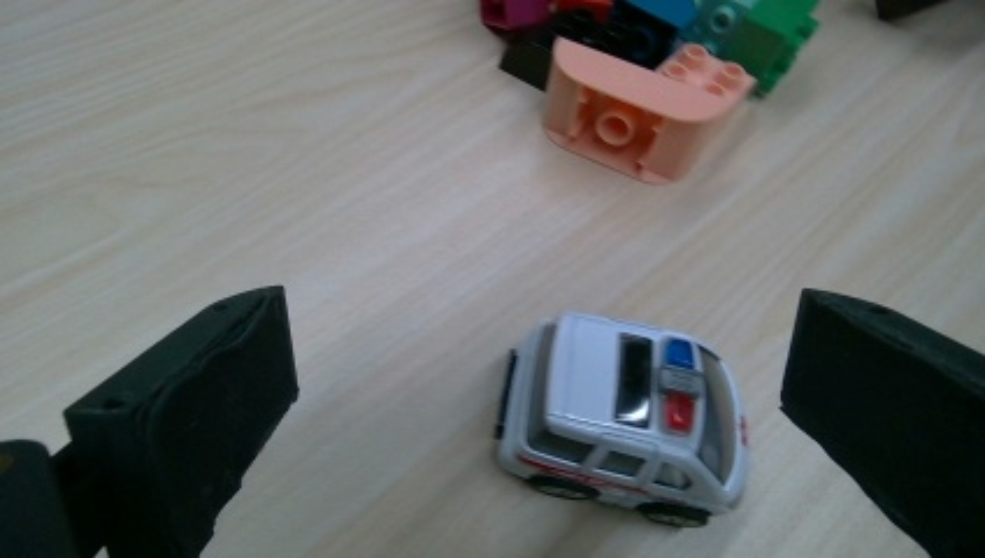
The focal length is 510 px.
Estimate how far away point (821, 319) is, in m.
0.078
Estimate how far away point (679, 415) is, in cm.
10.9
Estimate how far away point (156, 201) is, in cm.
17.8
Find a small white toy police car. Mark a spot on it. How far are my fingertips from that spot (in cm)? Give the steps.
Where the fingertips would meet: at (535, 312), depth ~ 11.4 cm
Small white toy police car: at (621, 426), depth ~ 10.8 cm
Forward = object depth - fingertip depth = 10.8 - 11.4 = -0.6 cm
Right of the fingertips ~ 1.8 cm
Down from the fingertips ~ 2.4 cm
Straight-line distance = sqrt(forward**2 + right**2 + down**2) = sqrt((-0.6)**2 + 1.8**2 + 2.4**2) = 3.1 cm
